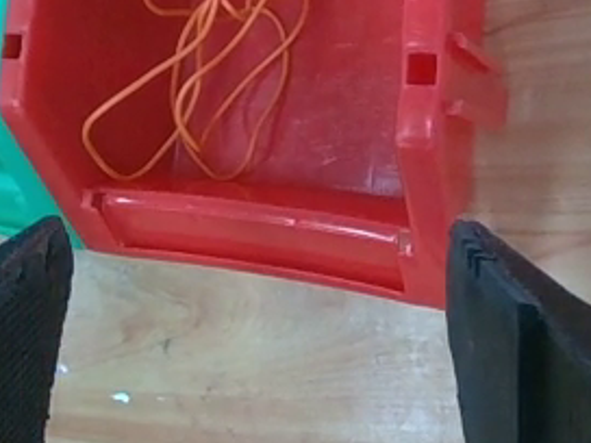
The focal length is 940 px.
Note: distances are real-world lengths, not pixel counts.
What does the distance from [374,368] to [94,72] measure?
12.0 centimetres

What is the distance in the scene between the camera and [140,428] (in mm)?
322

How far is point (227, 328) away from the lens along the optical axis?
30.8cm

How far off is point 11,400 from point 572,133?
18.7 centimetres

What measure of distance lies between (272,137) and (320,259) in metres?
0.059

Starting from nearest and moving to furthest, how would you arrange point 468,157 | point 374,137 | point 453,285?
point 453,285 → point 468,157 → point 374,137

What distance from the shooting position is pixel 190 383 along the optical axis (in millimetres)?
314

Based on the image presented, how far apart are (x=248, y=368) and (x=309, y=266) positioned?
6.1 cm

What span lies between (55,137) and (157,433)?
114 millimetres

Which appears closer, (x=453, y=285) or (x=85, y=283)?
(x=453, y=285)

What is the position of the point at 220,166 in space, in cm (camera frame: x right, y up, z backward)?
(-2.4, 1.9, -30.5)

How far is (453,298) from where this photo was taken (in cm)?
14.6

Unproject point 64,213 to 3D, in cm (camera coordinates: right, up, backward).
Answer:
(-6.8, 0.3, -27.8)

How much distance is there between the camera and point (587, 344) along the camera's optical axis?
0.309ft

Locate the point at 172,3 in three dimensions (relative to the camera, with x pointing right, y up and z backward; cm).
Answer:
(-3.9, 7.0, -29.3)

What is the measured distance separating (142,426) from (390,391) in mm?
89

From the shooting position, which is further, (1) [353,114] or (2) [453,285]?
(1) [353,114]

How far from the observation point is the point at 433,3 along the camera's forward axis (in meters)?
0.198

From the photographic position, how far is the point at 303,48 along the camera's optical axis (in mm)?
293

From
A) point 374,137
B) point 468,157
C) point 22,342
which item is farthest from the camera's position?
point 374,137

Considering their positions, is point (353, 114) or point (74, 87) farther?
point (353, 114)

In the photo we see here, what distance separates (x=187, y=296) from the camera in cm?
31.4

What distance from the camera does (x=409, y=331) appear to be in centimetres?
28.2
